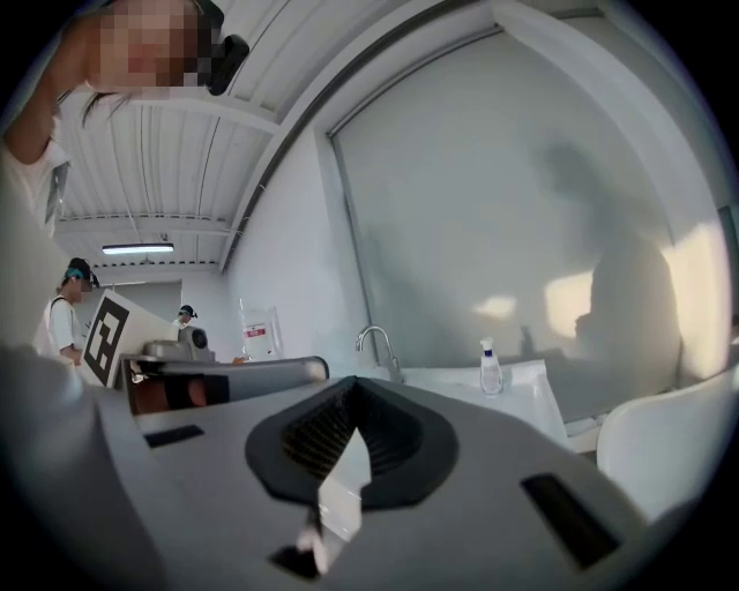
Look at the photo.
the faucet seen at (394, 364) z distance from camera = 593 millimeters
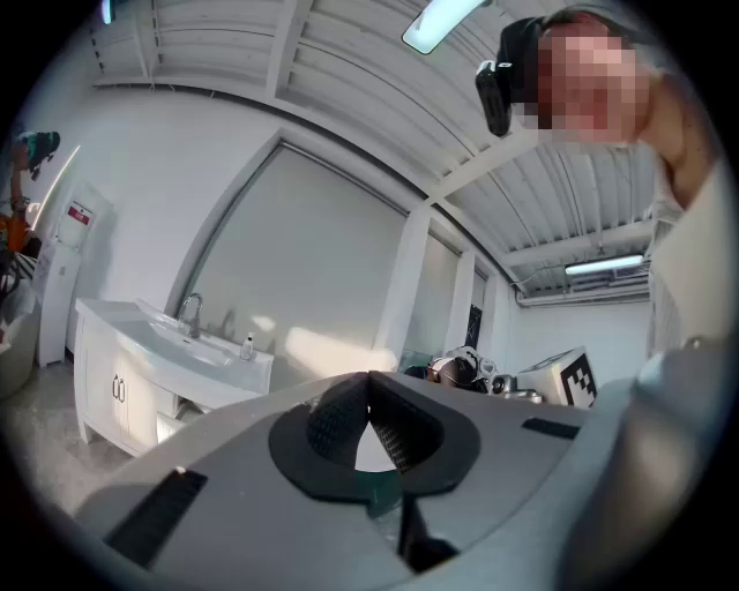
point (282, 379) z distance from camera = 1102 millimeters
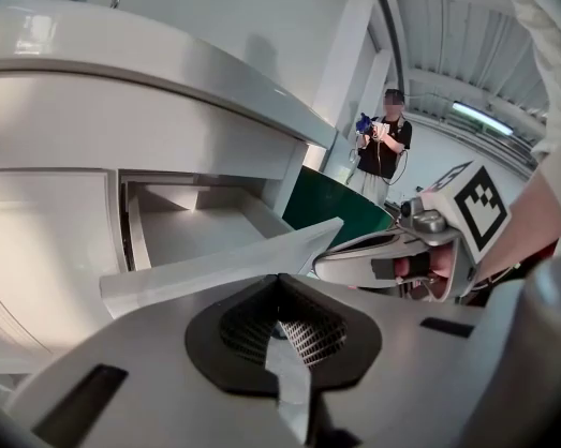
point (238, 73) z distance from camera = 122 millimeters
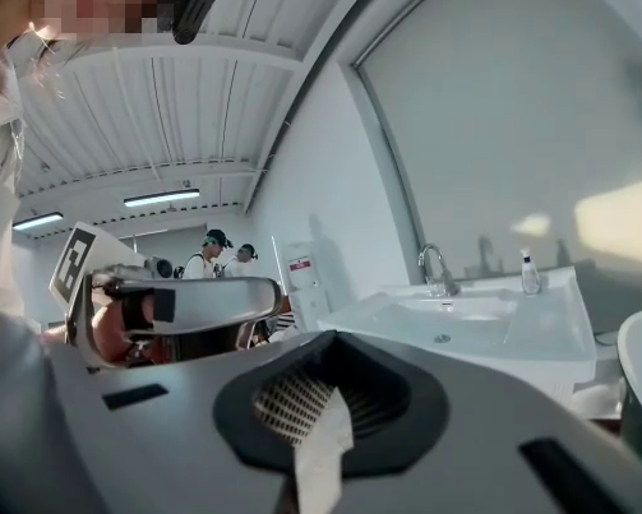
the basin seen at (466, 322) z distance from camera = 607 millimeters
